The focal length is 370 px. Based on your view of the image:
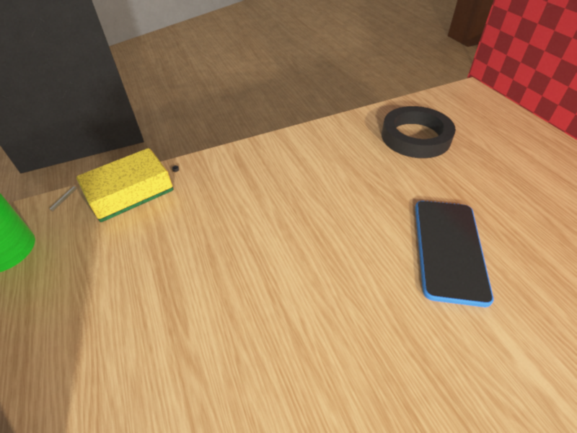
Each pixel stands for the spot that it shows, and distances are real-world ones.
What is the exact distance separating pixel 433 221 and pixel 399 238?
49 millimetres

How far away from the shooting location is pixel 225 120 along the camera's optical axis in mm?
1930

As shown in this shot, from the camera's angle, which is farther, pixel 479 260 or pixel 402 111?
pixel 402 111

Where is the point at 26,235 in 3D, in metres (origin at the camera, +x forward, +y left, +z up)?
(0.455, 0.320, -0.023)

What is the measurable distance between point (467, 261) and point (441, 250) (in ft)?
0.099

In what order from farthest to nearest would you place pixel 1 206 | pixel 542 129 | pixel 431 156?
pixel 542 129 → pixel 431 156 → pixel 1 206

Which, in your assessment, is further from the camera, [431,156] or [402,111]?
[402,111]

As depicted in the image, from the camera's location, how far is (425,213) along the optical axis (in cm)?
47.7

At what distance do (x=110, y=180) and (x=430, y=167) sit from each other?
0.450 meters

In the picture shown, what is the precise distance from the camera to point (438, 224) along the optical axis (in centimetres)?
46.5

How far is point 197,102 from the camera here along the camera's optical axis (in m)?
2.063

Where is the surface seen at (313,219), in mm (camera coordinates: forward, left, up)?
(487, -33, -3)

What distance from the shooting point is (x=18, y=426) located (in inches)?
12.91

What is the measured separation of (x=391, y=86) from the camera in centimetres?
212.5

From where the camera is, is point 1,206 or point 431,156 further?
point 431,156

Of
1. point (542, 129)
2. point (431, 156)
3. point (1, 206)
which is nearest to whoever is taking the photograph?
point (1, 206)

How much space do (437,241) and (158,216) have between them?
35.7 cm

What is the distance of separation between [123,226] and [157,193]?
2.50 inches

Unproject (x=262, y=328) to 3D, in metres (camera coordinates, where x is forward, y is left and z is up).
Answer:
(0.385, 0.026, -0.116)

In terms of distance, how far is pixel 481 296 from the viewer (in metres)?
0.395

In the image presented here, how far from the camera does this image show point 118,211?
1.630 feet

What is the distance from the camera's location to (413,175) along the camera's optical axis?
1.771 feet

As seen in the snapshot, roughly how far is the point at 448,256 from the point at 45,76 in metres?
1.644
